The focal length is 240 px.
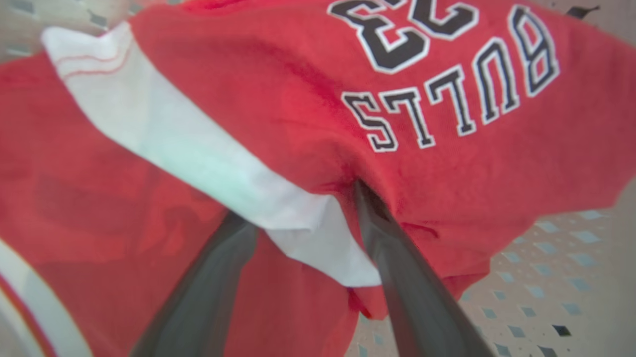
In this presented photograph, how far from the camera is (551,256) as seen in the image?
4.74 inches

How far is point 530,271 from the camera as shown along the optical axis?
0.128 meters

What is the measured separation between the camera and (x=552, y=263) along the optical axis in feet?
0.395

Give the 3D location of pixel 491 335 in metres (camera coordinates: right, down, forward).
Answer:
(0.096, 0.091, 0.129)

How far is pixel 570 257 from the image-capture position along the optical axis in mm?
113

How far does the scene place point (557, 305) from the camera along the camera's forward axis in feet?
0.381

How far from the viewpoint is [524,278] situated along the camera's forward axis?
13.0 centimetres

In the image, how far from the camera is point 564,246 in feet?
0.378

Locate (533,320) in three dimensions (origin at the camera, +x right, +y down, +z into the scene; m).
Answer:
(0.113, 0.079, 0.121)

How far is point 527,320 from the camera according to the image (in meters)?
0.123

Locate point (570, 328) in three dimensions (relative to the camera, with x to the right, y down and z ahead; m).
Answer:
(0.122, 0.077, 0.109)

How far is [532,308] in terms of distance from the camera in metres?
0.123
